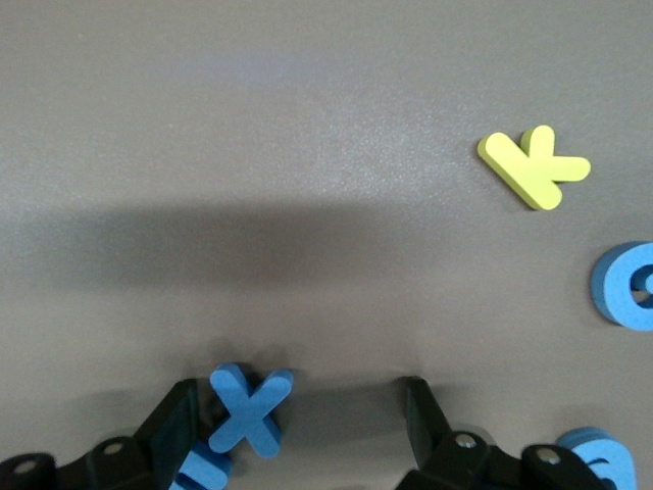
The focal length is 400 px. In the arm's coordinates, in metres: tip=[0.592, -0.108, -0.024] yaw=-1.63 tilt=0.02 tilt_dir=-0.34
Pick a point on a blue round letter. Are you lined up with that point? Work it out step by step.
Blue round letter: at (626, 285)
Going straight down, the gripper lands at: (302, 390)
Gap right in the picture ≈ 0.114 m
Gap up in the picture ≈ 0.047 m
Picture right, in the arm's axes = (cos(yaw), sin(yaw)) = (cos(-1.63), sin(-1.63)) = (-0.059, -0.998)
Picture up, in the arm's axes = (-sin(yaw), cos(yaw)) = (0.998, -0.059)
Move = gap right × picture right + gap up × picture up = 0.114 × (-0.059, -0.998) + 0.047 × (0.998, -0.059) = (0.040, -0.117) m
Goal = tip + move = (0.592, -0.108) + (0.040, -0.117) = (0.632, -0.225) m
Length of the move = √(0.040² + (-0.117)²) = 0.124 m
Lined up (within 0.02 m)? 0.124 ≥ 0.02, so no
